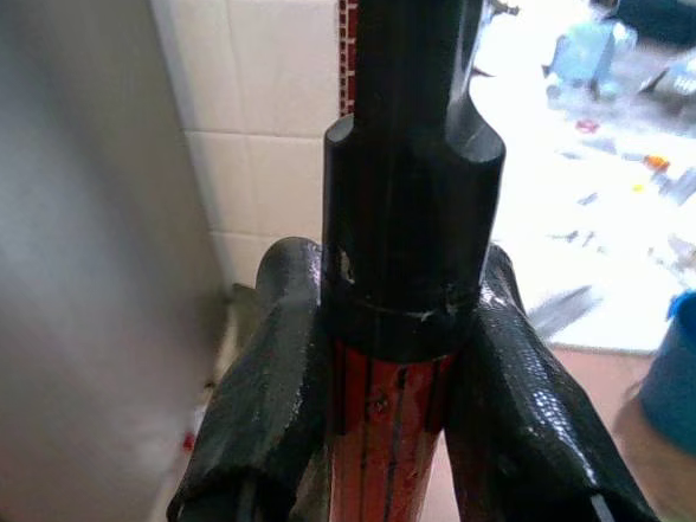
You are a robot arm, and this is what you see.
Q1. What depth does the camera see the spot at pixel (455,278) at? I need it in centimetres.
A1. About 6.4 centimetres

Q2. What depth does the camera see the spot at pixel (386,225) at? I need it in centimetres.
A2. About 6.0 centimetres

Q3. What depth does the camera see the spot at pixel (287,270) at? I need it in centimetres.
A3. About 8.9 centimetres

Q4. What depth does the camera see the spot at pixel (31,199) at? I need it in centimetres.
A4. About 48.2 centimetres

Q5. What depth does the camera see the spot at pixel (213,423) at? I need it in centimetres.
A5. About 6.0 centimetres

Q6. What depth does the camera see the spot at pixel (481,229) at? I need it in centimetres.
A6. About 6.2 centimetres

